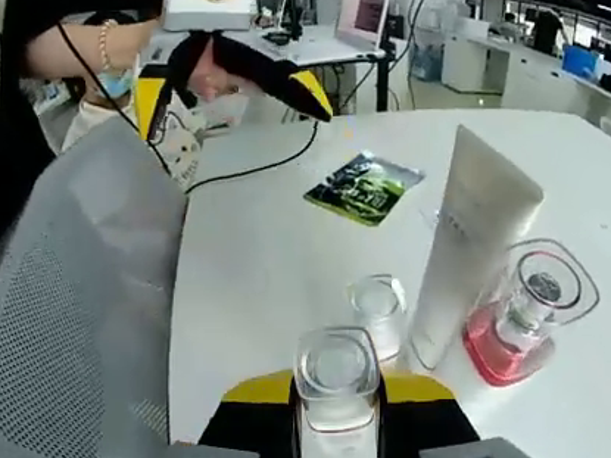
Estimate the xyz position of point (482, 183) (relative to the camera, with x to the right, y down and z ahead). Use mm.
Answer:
(75, -20, 117)

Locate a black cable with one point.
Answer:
(273, 165)

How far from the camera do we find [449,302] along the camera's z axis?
152 millimetres

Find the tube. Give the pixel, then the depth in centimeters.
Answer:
(468, 242), 13.0 centimeters

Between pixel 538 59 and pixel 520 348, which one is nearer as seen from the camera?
pixel 520 348

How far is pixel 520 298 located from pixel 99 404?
293 mm

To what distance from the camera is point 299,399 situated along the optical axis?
0.098 metres

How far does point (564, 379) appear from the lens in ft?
0.587

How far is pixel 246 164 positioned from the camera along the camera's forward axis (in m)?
0.519

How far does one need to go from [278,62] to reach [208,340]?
0.248 m

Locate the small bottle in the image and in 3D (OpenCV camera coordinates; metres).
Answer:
(380,301), at (0.035, 0.034, 0.139)

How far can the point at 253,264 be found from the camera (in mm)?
336

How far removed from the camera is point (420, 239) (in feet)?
1.115

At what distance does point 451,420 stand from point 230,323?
0.795 feet

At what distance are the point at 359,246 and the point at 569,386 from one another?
0.267 metres

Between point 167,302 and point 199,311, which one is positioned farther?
point 167,302

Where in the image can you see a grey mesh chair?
(66, 323)

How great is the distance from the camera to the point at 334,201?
0.410m

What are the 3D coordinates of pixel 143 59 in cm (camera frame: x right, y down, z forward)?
(-12.4, -12.4, 18.3)

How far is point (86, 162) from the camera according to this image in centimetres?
30.3

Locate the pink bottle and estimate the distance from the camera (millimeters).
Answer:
(523, 315), 88 millimeters

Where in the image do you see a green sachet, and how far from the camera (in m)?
[364, 186], 0.428 m
